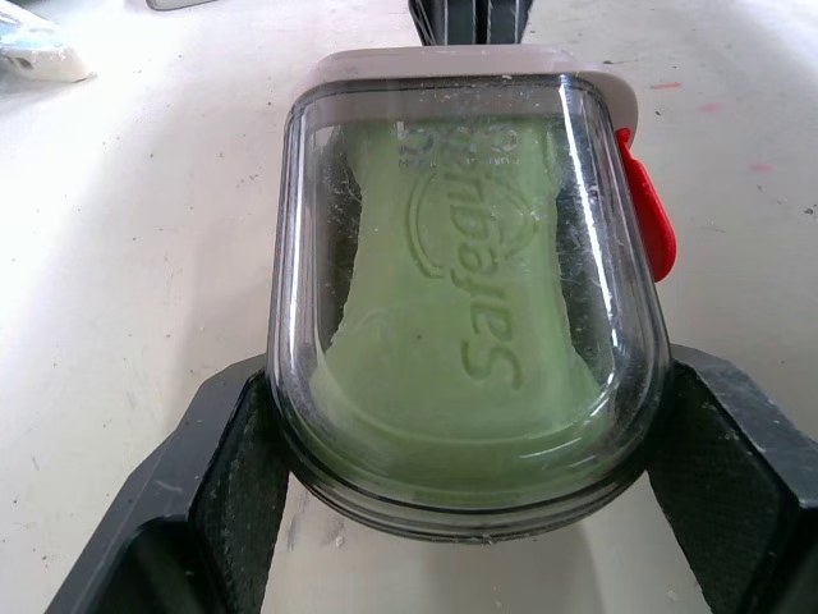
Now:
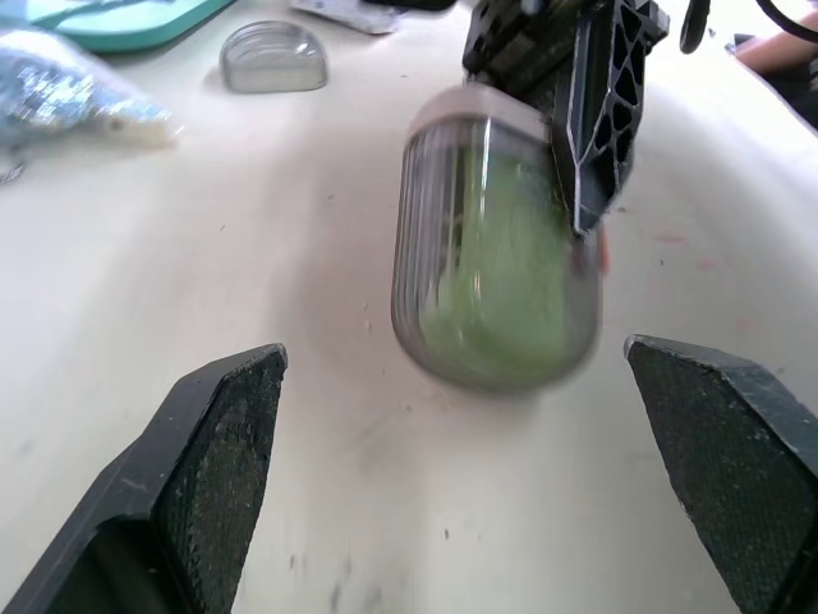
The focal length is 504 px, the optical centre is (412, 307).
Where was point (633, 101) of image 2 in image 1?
out of view
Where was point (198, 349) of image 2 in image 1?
[133, 288]
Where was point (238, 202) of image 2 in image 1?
[168, 126]
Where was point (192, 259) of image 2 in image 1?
[121, 194]
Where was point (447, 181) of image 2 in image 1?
moved
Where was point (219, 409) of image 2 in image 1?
on the gripper
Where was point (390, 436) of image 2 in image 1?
hidden
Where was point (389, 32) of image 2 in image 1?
out of view
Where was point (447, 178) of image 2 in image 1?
moved
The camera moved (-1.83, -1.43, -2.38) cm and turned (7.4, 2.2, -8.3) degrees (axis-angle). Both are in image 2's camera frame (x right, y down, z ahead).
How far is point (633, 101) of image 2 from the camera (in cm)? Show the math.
In image 1: out of view, so can't triangulate
Depth ~ 15.1 cm
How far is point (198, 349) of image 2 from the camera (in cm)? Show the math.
In image 1: (133, 288)
Lens distortion: small
Corrected for the turn = (133, 288) rotated by (-7.4, -2.2, 8.3) degrees = (109, 311)
Disparity in x = 109 - 198 = -89 px
Pixels from centre = 109 - 412 = -303 px
Depth = (focal length * move right - pixels from centre * move ahead) / disparity = (504 * (-1.83) - (-303) * (-2.38)) / (-89) = (-922.32 - 721.14) / (-89) = -1643.46 / (-89) = 18.5 cm
